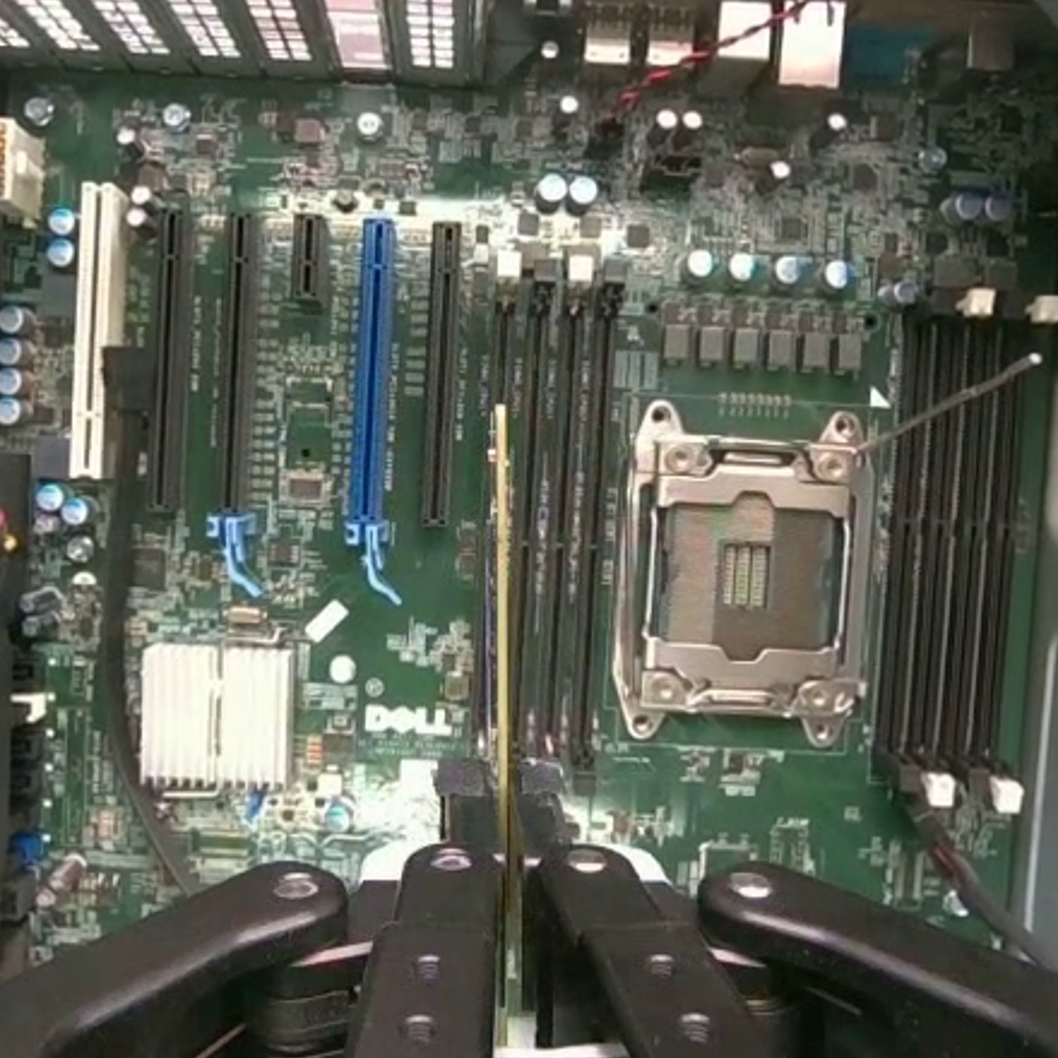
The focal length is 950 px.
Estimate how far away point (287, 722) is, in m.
0.29
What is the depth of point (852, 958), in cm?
8.9
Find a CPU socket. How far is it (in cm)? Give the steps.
Location: (744, 535)
Edge pixels: (737, 714), (749, 440)
Size in pixels = √((749 - 737)² + (714 - 440)²) = 274 px
Actual size ≈ 8.3 cm
Depth = focal length × actual size / size in pixels = 950 × 8.3 / 274 = 28.8 cm
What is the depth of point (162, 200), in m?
0.28
